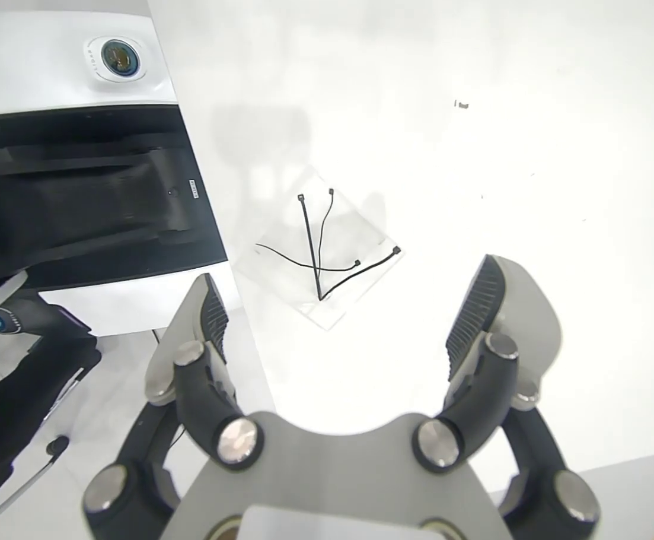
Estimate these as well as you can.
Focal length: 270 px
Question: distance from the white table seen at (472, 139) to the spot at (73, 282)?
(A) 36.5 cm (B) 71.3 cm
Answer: B

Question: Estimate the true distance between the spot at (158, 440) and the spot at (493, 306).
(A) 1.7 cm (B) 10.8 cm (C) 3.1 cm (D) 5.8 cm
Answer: B

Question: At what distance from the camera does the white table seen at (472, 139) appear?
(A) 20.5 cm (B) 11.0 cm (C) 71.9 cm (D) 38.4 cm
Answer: A

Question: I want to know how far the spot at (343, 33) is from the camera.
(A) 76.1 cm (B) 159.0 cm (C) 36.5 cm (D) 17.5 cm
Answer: D

